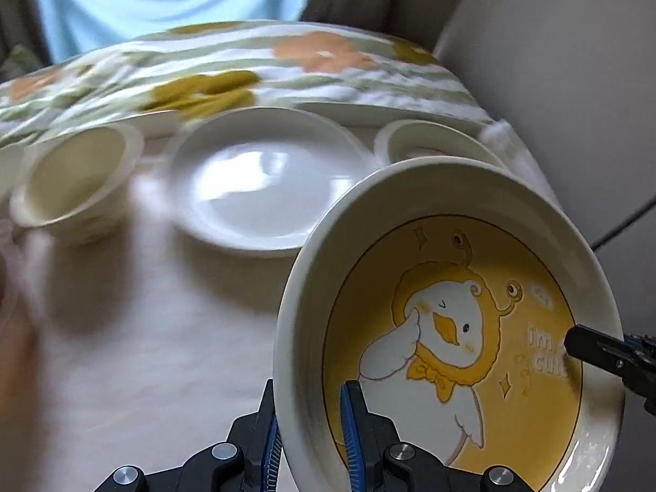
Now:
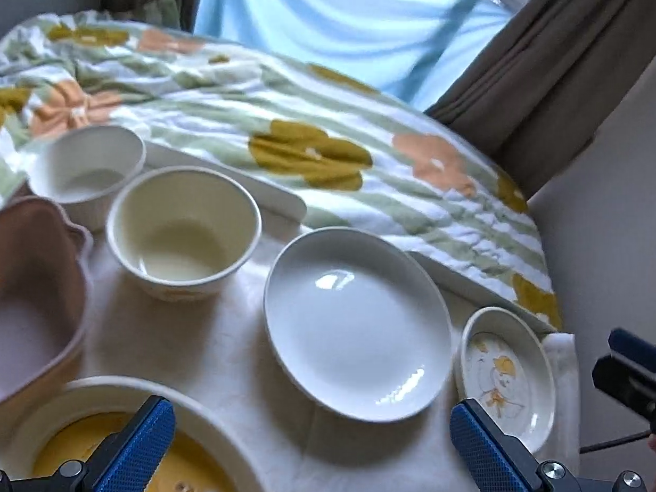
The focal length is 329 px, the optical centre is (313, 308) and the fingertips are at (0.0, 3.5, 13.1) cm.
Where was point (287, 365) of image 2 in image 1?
[214, 240]
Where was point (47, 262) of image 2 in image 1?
out of view
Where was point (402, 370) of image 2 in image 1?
[326, 201]
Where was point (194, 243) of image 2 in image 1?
[93, 190]
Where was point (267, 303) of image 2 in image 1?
[175, 204]
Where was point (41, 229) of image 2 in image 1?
out of view
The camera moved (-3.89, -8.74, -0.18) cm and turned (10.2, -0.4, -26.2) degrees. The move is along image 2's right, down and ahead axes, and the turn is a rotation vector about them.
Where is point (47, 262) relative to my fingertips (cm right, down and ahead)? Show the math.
In image 1: out of view, so can't triangulate
Estimated depth ≈ 21.9 cm
Right of the camera ≈ -23.6 cm
Down from the camera ≈ -4.1 cm
Offset = (right, down, depth) - fingertips = (-23.6, -4.1, 21.9) - (0.0, 3.5, 13.1) = (-23.6, -7.6, 8.8) cm
Between the fingers? no
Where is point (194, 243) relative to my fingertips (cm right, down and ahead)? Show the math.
In image 1: (93, 190)
Lens distortion: too large to triangulate
Estimated depth ≈ 26.6 cm
Right of the camera ≈ -10.2 cm
Down from the camera ≈ -5.7 cm
Offset = (right, down, depth) - fingertips = (-10.2, -5.7, 26.6) - (0.0, 3.5, 13.1) = (-10.2, -9.2, 13.5) cm
Between the fingers? no
